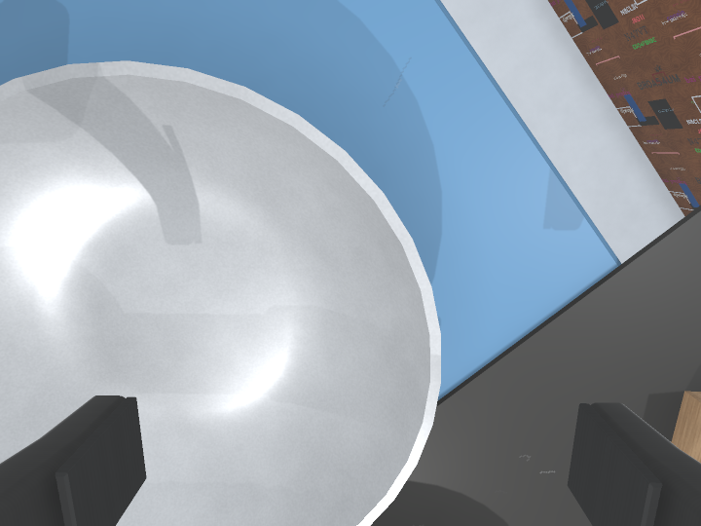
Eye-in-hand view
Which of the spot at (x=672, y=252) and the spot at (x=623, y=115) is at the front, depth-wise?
Going with the spot at (x=672, y=252).
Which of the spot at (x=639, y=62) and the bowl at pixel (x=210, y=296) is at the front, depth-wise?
Going with the bowl at pixel (x=210, y=296).
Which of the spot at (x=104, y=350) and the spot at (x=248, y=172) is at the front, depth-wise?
Going with the spot at (x=248, y=172).
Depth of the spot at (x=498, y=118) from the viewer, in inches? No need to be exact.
Roughly 5 inches.
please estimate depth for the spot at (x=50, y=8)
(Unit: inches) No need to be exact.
Around 5 inches.
